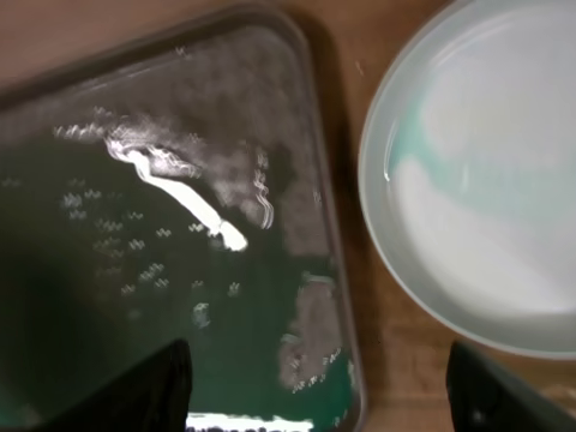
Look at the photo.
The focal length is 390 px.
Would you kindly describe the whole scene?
A dark green and grey rectangular container with rounded corners fills much of the left side, and bright reflections shine from it. To its right is a round, pale dish with a greenish tint in places, only partly in view. Both rest on a brown, wood-like surface, and two dark, blurry gripper tips appear along the bottom.
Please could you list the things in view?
A dark rectangular tray-like container, a round whitish dish, a brown surface and two dark gripper tips.
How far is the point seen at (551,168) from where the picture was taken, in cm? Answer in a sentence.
From the viewpoint of this photo, the point seen at (551,168) is 19.4 cm away.
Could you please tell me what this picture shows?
It shows a dark, shiny tray-like container and a round, whitish dish side by side on a brown surface, with dark gripper fingers at the bottom edge.
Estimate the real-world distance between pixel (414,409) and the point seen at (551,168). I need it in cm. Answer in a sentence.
The real-world distance between pixel (414,409) and the point seen at (551,168) is approximately 16.3 cm.
